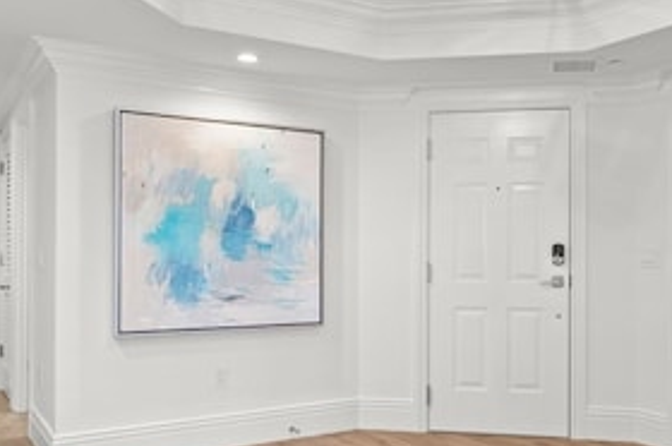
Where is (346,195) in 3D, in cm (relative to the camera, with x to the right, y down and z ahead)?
(9, -18, 502)

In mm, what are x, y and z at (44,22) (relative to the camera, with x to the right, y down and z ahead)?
(-1352, -939, 3806)

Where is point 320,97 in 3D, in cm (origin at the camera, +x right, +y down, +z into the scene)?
(-8, -80, 491)

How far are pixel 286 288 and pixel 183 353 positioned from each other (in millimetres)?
720

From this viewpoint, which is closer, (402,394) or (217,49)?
(217,49)

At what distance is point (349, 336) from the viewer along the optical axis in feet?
16.4

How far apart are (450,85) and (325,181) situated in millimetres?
1020

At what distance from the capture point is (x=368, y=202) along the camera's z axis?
5042mm

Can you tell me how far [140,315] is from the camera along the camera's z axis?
429cm

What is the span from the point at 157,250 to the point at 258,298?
67 centimetres

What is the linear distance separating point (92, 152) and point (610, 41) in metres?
2.81

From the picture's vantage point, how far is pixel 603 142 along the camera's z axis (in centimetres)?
462

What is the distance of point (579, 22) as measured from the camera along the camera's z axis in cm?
389

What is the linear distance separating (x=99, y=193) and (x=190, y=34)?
1032 mm

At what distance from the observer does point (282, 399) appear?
4.73 meters

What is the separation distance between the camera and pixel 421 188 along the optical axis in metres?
4.93

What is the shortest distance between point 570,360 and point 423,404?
1.00 meters

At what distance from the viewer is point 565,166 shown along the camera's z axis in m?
4.67

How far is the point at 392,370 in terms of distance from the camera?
4954mm

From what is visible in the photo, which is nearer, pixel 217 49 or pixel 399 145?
pixel 217 49
